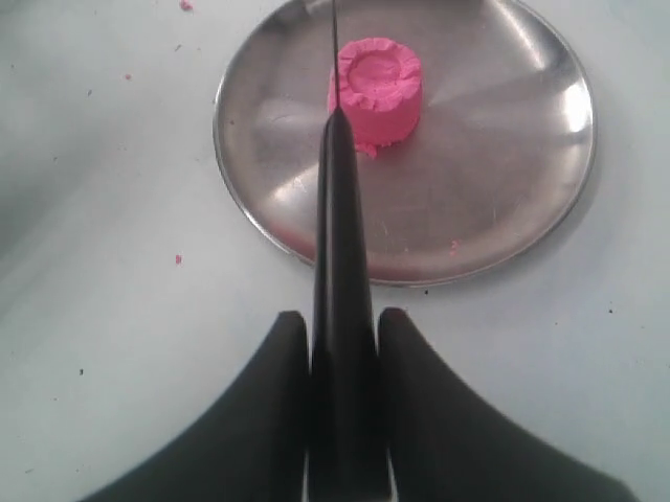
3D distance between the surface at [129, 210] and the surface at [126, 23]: 7 inches
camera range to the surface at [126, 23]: 17 inches
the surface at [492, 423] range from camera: 3 inches
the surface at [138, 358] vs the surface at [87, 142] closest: The surface at [138, 358]
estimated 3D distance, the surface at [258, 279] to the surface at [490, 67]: 9 inches
